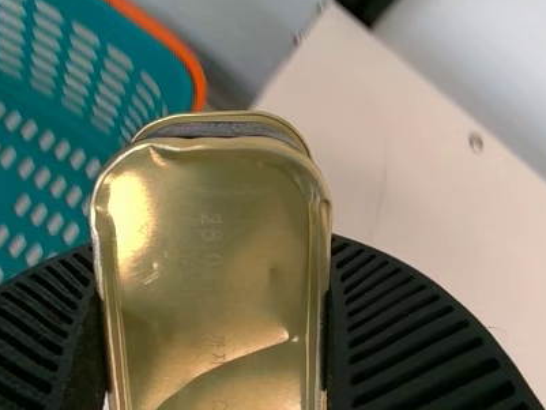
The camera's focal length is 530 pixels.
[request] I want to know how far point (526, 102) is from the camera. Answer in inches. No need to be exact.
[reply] The camera is 19 in from point (526, 102).
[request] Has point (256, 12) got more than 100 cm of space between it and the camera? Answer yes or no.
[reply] no
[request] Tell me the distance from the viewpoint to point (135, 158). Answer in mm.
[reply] 102 mm from the camera.
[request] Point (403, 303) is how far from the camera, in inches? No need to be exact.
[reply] Looks like 4 in.
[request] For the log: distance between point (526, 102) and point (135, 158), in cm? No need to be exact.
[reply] About 47 cm apart.
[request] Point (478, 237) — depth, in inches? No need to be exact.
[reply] About 17 in from the camera.
